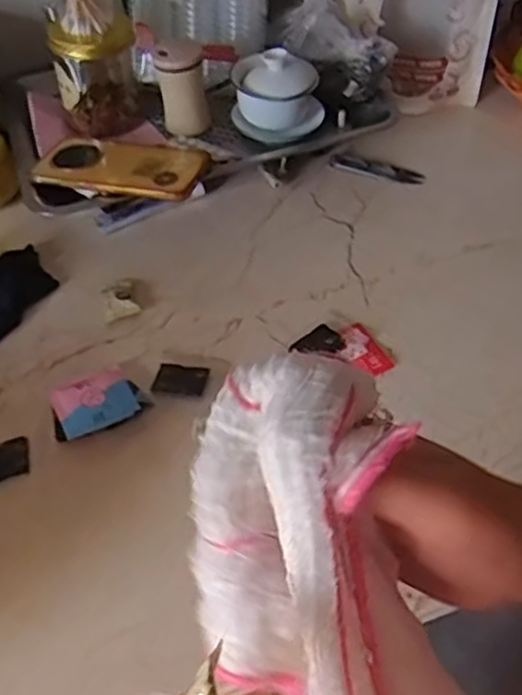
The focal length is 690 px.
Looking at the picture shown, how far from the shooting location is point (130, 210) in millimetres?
726

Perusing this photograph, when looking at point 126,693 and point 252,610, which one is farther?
point 126,693

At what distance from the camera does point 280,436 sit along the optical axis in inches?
8.09

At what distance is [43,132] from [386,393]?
460mm

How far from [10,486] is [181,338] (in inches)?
7.12

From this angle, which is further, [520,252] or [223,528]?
[520,252]

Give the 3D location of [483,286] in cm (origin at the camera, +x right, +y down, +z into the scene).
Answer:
(19.8, -5.5, 60.5)

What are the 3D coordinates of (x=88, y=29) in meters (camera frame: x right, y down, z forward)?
(-0.168, -0.312, 0.673)

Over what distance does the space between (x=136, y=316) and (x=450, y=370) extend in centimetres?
27.8

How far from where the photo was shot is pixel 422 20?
2.525 feet

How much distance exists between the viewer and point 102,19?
67.6 cm

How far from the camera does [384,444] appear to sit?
0.203 meters

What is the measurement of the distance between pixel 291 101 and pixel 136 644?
49.6 cm

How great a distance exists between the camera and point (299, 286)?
64.2 centimetres

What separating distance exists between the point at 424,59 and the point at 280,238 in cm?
30.0

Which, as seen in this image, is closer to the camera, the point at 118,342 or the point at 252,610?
the point at 252,610

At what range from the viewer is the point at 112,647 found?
1.440 feet

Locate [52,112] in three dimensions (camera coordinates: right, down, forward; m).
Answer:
(-0.225, -0.254, 0.748)

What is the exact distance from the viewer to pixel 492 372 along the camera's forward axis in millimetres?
549

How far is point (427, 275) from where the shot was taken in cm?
63.3

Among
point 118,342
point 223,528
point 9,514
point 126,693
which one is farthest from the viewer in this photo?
point 118,342

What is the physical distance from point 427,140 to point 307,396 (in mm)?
647

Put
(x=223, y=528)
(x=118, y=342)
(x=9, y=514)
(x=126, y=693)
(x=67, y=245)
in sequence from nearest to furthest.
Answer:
(x=223, y=528)
(x=126, y=693)
(x=9, y=514)
(x=118, y=342)
(x=67, y=245)
